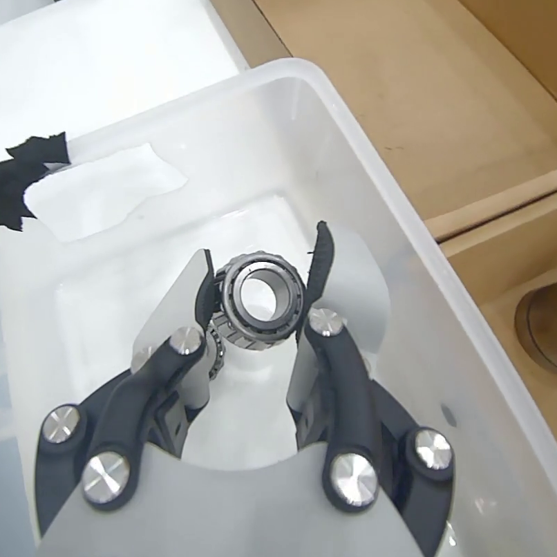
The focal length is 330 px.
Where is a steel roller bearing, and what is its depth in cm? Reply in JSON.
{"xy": [235, 324], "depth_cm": 11.2}
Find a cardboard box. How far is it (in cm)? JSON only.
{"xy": [512, 52], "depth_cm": 24.7}
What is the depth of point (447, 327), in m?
0.112
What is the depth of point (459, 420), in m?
0.126
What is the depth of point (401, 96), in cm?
24.2
